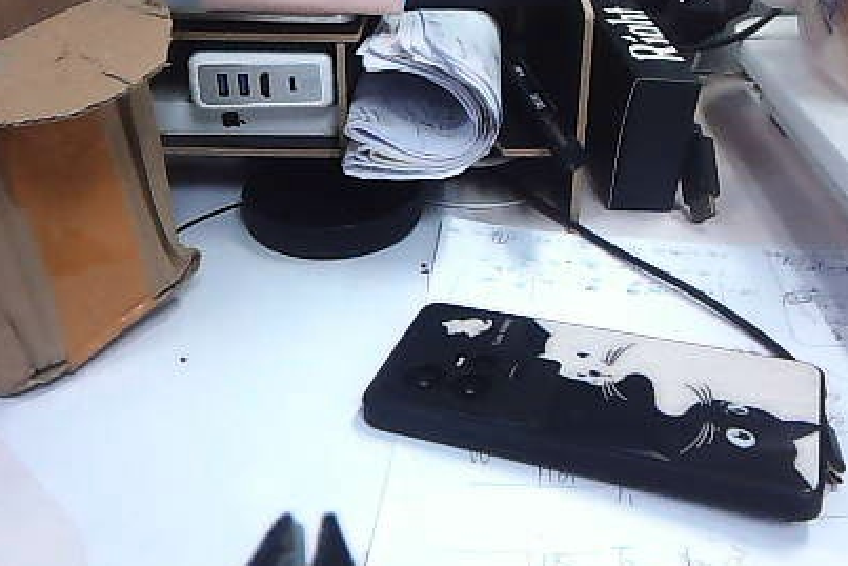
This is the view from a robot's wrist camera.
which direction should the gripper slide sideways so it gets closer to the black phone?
right
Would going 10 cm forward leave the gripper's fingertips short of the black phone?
yes
